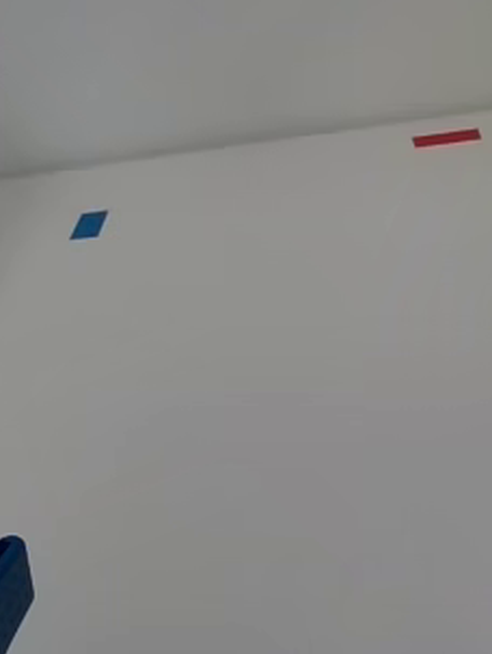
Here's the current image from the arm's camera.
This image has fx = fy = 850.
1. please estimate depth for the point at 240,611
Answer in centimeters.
28.3 centimeters
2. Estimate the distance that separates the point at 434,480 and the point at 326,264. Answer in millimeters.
181 millimeters
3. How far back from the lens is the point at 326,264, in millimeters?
470 millimeters
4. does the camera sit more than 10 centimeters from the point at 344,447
Yep
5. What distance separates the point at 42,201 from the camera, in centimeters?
62.2 centimeters
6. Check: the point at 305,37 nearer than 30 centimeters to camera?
Nope
